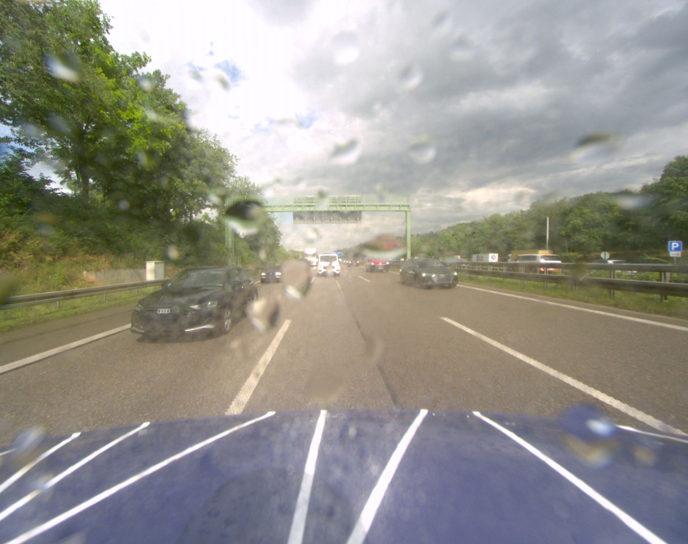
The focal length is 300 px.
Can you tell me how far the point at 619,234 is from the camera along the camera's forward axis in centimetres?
5497

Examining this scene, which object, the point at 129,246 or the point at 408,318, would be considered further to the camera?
the point at 129,246

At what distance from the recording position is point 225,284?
24.5 ft

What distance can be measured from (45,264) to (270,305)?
11568 millimetres

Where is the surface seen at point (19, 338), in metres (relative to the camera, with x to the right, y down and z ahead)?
(-8.04, 1.64, 6.84)

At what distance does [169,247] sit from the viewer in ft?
72.5

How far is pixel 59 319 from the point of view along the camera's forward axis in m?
8.36

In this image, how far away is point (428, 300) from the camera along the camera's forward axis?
11443mm

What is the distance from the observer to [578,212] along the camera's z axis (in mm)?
69949

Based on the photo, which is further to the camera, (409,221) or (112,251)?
(409,221)

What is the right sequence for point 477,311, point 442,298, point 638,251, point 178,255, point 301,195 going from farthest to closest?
point 638,251
point 301,195
point 178,255
point 442,298
point 477,311

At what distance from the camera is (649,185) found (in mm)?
56453

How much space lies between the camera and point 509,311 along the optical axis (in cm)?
896

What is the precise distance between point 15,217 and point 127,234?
6.58m

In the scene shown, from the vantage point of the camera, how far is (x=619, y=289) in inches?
346

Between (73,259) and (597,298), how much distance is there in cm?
2303

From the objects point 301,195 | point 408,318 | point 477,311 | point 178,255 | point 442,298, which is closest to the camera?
point 408,318

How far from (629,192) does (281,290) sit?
75890mm

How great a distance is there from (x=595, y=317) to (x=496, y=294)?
4505 millimetres

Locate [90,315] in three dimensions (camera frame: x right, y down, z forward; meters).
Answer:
(-8.54, 1.47, 9.43)

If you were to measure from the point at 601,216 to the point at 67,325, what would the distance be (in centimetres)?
7452

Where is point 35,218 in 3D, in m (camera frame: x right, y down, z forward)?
(-16.05, -2.76, 14.22)

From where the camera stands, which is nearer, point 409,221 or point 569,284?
point 569,284
